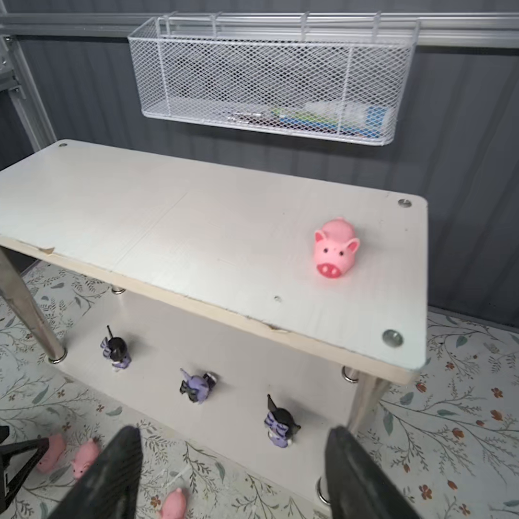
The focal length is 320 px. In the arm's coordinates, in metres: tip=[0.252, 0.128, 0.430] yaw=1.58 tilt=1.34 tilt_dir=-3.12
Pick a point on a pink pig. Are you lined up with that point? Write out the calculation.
Pink pig: pixel (335, 242)
Spot straight below the gripper: (239, 518)
Offset right in the image ≈ 0.073 m
Offset up in the image ≈ 0.147 m
Image right, in the arm's axes = (cos(yaw), sin(yaw)) = (cos(1.58), sin(1.58)) = (-0.009, 1.000)
Image up, in the arm's axes = (-sin(yaw), cos(yaw)) = (-1.000, -0.009)
Move = offset right × image right + offset up × image up = 0.073 × (-0.009, 1.000) + 0.147 × (-1.000, -0.009) = (-0.148, 0.072) m
Target = tip + move = (0.252, 0.128) + (-0.148, 0.072) = (0.104, 0.200) m
Length of the move = √((-0.148)² + 0.072²) = 0.165 m
Lined up (within 0.02 m)? 0.165 ≥ 0.02, so no
